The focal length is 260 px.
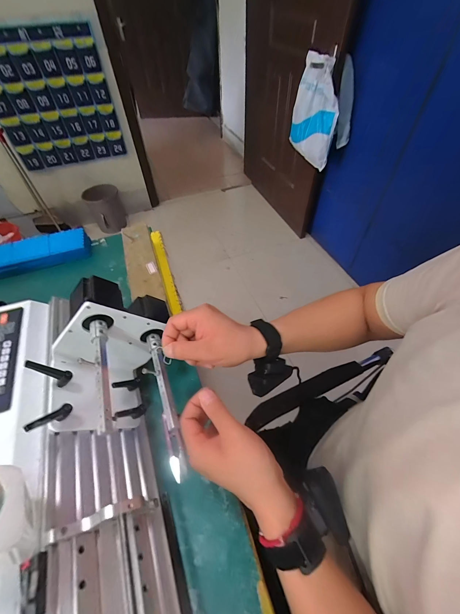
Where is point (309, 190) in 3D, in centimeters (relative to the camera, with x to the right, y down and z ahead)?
(41.9, -61.1, 138.0)

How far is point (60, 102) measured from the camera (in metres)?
1.39

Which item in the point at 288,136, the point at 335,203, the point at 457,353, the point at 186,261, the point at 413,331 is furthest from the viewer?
the point at 186,261

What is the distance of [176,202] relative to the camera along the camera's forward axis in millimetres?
1852

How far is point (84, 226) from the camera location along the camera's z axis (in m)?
1.85

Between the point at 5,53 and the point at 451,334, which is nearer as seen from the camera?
the point at 451,334

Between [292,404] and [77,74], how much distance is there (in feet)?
5.96

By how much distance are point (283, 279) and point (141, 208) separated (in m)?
1.13

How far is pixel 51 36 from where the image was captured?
1220mm

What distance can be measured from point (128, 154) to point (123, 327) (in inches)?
63.81

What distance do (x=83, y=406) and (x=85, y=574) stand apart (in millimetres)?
163

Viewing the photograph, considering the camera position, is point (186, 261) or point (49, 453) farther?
point (186, 261)

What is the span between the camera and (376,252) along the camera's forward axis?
156.3 cm

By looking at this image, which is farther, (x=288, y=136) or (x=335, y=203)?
(x=335, y=203)

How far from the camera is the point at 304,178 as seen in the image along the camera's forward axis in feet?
4.35

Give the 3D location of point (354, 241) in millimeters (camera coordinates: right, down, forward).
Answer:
(729, -382, 1539)

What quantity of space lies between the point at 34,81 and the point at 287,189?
1.40m

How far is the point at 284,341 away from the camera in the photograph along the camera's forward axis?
0.37 meters

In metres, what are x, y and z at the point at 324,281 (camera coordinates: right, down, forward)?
(0.537, -0.144, 1.488)

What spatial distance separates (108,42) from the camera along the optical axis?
4.311ft

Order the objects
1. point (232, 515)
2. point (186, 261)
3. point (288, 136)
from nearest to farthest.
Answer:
point (232, 515)
point (288, 136)
point (186, 261)

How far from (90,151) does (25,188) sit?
0.53 m

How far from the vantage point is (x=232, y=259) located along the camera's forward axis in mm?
1580
